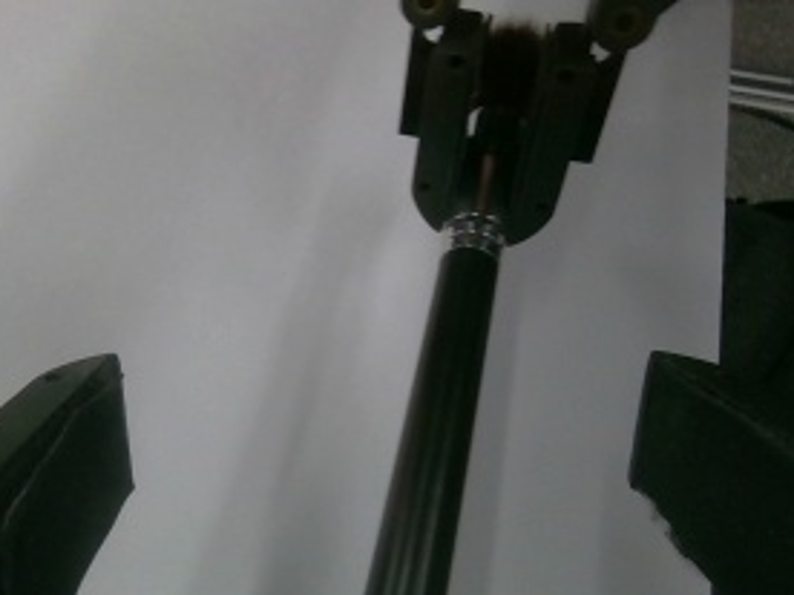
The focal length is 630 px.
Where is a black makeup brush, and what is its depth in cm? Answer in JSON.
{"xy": [441, 432], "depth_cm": 10.3}
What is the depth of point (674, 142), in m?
0.218
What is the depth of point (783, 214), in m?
0.335
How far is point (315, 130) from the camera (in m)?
0.224
